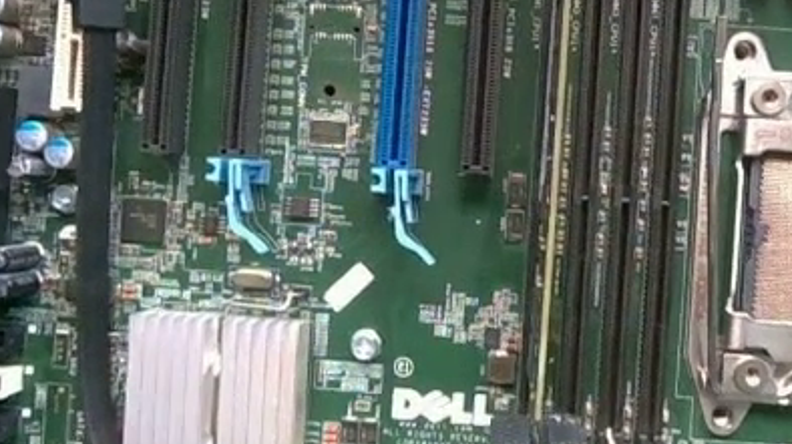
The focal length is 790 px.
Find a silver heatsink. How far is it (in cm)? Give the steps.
Location: (216, 390)
Edges: (125, 393), (303, 404)
Span in pixels = √((303 − 125)² + (404 − 393)²) = 178 px
Physical span ≈ 4.5 cm
Distance = focal length × physical span / span in pixels = 790 × 4.5 / 178 = 20.0 cm
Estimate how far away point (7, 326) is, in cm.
20.4
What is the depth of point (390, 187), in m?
0.196
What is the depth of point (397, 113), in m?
0.200
